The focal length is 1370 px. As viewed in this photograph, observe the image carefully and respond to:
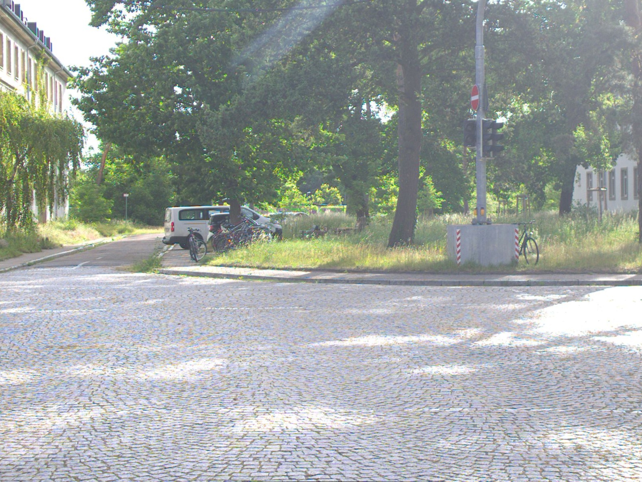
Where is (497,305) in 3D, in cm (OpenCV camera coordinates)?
(273, 99, 2129)

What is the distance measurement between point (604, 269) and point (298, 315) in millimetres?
12202

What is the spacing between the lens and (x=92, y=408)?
34.4ft

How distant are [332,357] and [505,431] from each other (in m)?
4.74

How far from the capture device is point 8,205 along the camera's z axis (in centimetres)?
6010

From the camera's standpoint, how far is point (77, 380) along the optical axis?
477 inches

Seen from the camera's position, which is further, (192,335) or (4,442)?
(192,335)

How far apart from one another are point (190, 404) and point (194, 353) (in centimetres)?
368

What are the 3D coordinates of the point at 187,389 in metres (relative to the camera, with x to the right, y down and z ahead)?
(-1.11, 1.22, 11.42)

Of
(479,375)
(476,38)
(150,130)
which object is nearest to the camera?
(479,375)

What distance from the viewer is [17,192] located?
60.2m

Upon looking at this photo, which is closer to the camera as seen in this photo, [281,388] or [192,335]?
[281,388]

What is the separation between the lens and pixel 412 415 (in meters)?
10.1

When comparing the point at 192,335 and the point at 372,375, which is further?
the point at 192,335

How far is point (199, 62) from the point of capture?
48.6m

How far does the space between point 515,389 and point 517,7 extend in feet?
77.4

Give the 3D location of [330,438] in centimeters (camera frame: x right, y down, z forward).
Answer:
(6, 131, 918)

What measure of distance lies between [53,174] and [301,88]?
28142mm

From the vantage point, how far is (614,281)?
28.1 m

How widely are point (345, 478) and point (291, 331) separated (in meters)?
9.52

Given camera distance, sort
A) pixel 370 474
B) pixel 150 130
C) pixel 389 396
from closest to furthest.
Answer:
pixel 370 474 < pixel 389 396 < pixel 150 130

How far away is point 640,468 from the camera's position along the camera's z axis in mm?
8283

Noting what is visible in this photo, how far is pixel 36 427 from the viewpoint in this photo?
9.66 meters
